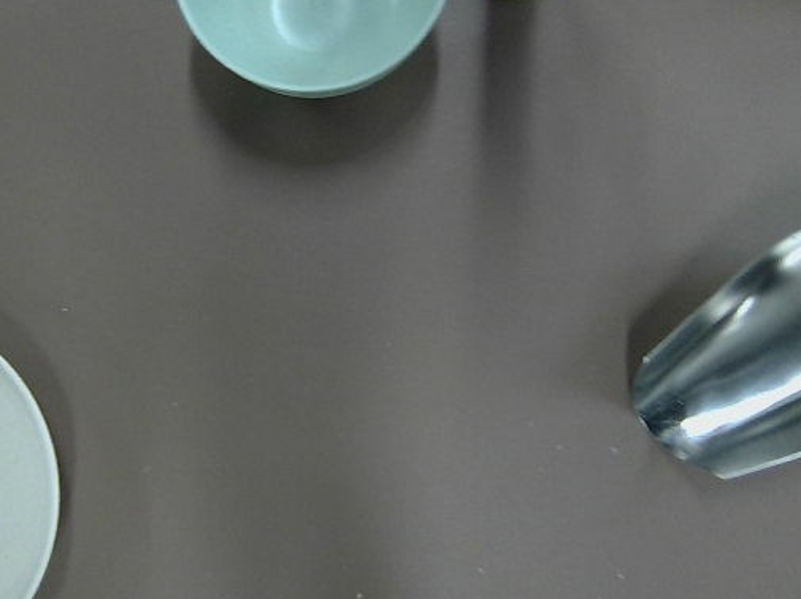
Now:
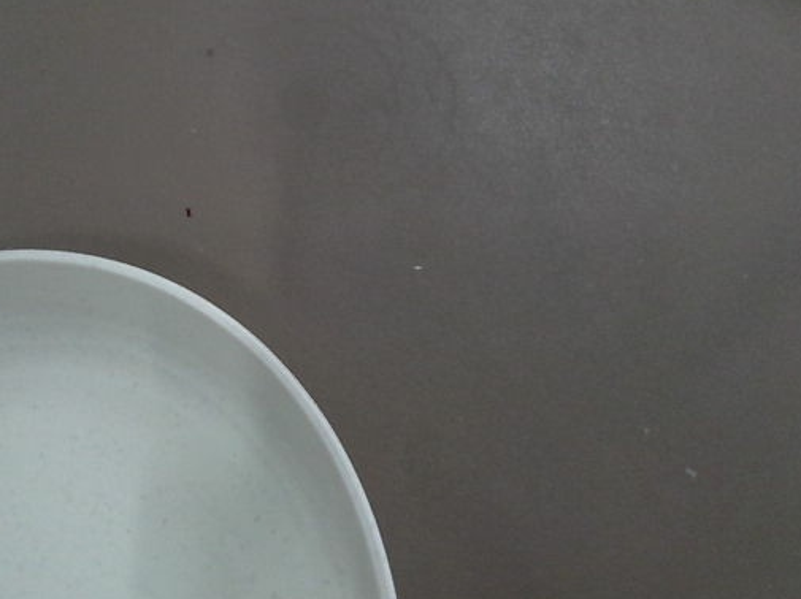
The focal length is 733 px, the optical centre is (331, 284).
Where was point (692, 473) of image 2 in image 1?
[173, 405]
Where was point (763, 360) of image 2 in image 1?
[207, 356]
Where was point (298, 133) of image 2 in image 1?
[6, 236]
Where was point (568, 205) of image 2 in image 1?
[132, 280]
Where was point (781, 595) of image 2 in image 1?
[201, 454]
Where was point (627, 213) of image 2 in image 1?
[158, 285]
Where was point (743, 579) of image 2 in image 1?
[188, 448]
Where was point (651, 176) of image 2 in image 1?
[170, 268]
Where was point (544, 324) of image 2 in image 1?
[117, 338]
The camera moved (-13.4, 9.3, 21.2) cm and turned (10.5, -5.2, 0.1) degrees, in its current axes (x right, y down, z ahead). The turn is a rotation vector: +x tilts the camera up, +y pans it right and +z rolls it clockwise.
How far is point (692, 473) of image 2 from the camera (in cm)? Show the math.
Same point in image 1: (173, 405)
Lens distortion: small
With the camera's turn undone = (173, 405) rotated by (-10.5, 5.2, -0.1) degrees = (236, 546)
Shift in x = 236 - 692 = -456 px
Pixels from centre = 236 - 331 = -95 px
Depth = (focal length · move right - pixels from centre · move ahead) / shift = (733 · (-13.4) - (-95) · 21.2) / (-456) = (-9822.2 - (-2014)) / (-456) = -7808.2 / (-456) = 17.1 cm
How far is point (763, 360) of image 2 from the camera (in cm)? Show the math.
Same point in image 1: (207, 356)
Lens distortion: small
With the camera's turn undone = (207, 356) rotated by (-10.5, 5.2, -0.1) degrees = (272, 494)
Shift in x = 272 - 763 = -491 px
Pixels from centre = 272 - 331 = -59 px
Depth = (focal length · move right - pixels from centre · move ahead) / shift = (733 · (-13.4) - (-59) · 21.2) / (-491) = (-9822.2 - (-1250.8)) / (-491) = -8571.4 / (-491) = 17.5 cm
